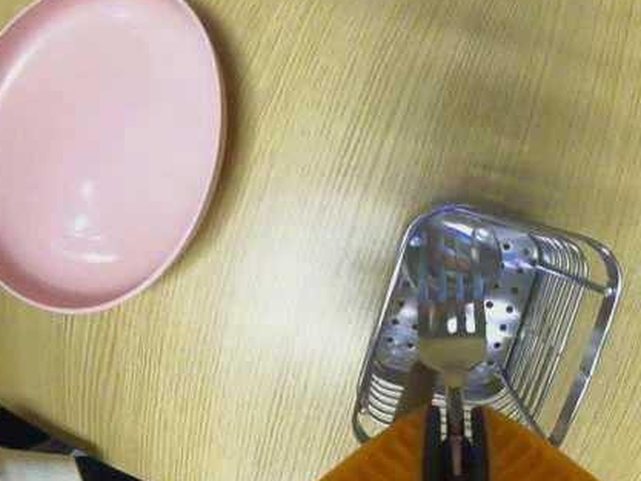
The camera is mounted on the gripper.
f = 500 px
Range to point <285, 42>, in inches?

Around 9.9 inches.

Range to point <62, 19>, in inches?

Around 10.2 inches.

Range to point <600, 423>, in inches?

Around 9.1 inches.

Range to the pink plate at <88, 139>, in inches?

Around 10.7 inches.

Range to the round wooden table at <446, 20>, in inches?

Around 9.3 inches.

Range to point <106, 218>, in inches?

Around 10.7 inches.

